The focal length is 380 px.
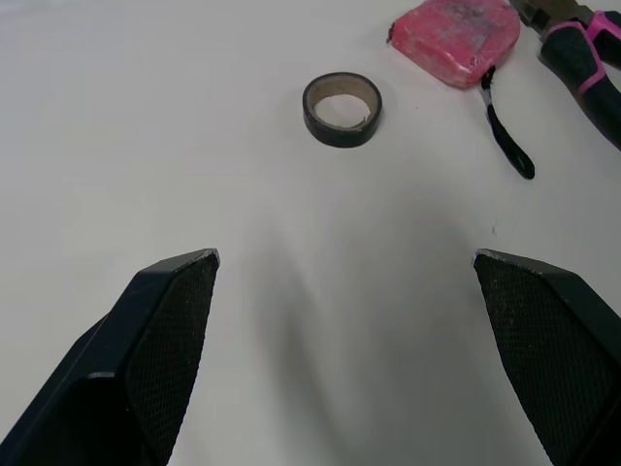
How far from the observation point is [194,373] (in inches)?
3.28

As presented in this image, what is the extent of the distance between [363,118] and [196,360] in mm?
157

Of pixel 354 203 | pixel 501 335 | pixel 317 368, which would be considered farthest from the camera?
pixel 354 203

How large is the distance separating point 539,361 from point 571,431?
13 mm

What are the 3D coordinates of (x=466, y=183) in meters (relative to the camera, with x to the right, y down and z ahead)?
(0.075, -0.024, 0.185)

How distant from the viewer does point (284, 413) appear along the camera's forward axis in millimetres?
143

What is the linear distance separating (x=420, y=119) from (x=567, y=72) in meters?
0.09

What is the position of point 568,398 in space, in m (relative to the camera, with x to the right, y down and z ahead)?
(0.044, 0.029, 0.065)

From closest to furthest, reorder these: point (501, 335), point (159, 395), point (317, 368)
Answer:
1. point (159, 395)
2. point (501, 335)
3. point (317, 368)

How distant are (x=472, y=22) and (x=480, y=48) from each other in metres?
0.02

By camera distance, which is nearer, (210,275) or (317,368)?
(210,275)

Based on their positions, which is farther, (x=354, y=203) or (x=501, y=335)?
(x=354, y=203)

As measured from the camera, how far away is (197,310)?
0.282 ft

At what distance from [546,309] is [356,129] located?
13.6 centimetres

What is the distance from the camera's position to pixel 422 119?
20.2 centimetres

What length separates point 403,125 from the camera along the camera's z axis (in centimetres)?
20.0

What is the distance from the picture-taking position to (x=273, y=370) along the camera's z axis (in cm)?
15.0

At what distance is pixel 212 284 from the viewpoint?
0.10m

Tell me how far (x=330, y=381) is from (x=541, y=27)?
23.0 cm

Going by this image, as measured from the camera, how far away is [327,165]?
19.1 cm

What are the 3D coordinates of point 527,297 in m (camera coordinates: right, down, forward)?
(0.044, 0.013, 0.078)

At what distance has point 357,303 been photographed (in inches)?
6.31

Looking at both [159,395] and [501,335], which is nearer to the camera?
[159,395]
